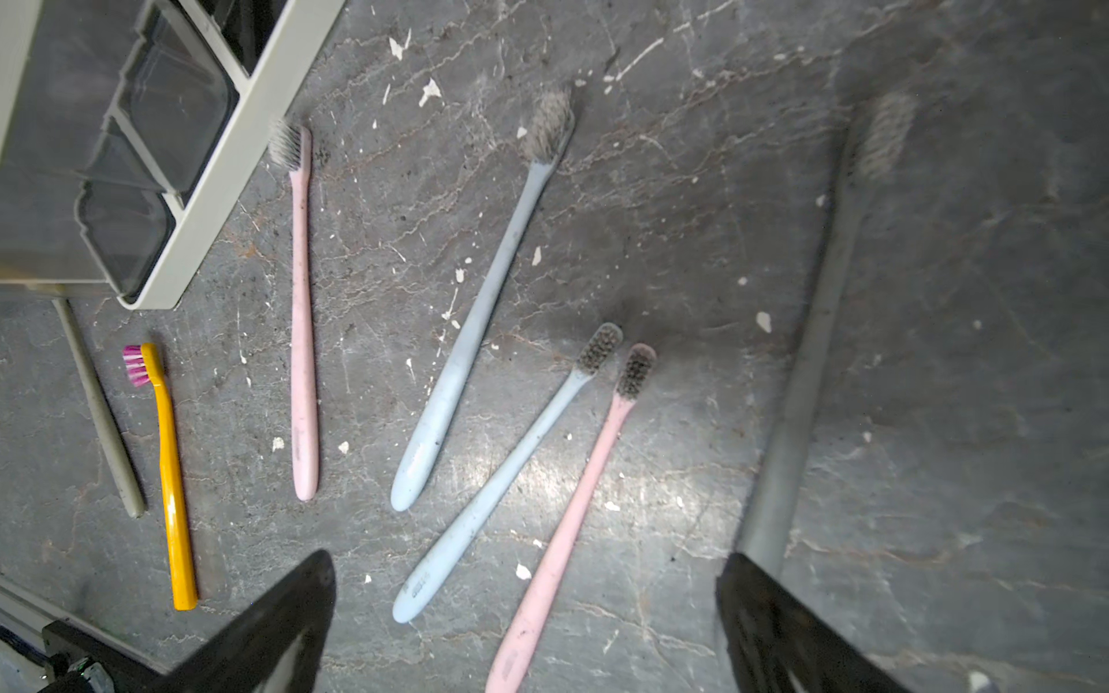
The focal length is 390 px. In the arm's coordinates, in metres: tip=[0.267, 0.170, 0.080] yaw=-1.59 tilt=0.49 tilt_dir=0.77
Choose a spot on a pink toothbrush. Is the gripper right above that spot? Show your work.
Pink toothbrush: pixel (575, 510)
Going straight down, the gripper lands at: (595, 462)
Gap right in the picture ~ -0.009 m
Gap up in the picture ~ -0.022 m
Picture right, in the arm's axes = (cos(yaw), sin(yaw)) = (cos(-1.59), sin(-1.59)) = (-0.019, -1.000)
Picture up, in the arm's axes = (-sin(yaw), cos(yaw)) = (1.000, -0.019)
Move = gap right * picture right + gap up * picture up = -0.009 * (-0.019, -1.000) + (-0.022) * (1.000, -0.019) = (-0.022, 0.009) m
New position = tip + move = (0.267, 0.170) + (-0.022, 0.009) = (0.245, 0.179) m
Distance to move = sqrt((-0.022)**2 + 0.009**2) = 0.024 m
Lined up (within 0.02 m)? 0.024 >= 0.02, so no
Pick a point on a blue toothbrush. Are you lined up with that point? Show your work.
Blue toothbrush: pixel (495, 492)
Going straight down, the gripper lands at: (595, 462)
Gap right in the picture ~ -0.045 m
Gap up in the picture ~ -0.020 m
Picture right, in the arm's axes = (cos(yaw), sin(yaw)) = (cos(-1.59), sin(-1.59)) = (-0.019, -1.000)
Picture up, in the arm's axes = (-sin(yaw), cos(yaw)) = (1.000, -0.019)
Move = gap right * picture right + gap up * picture up = -0.045 * (-0.019, -1.000) + (-0.020) * (1.000, -0.019) = (-0.019, 0.045) m
New position = tip + move = (0.267, 0.170) + (-0.019, 0.045) = (0.248, 0.215) m
Distance to move = sqrt((-0.019)**2 + 0.045**2) = 0.049 m
Lined up (within 0.02 m)? 0.049 >= 0.02, so no
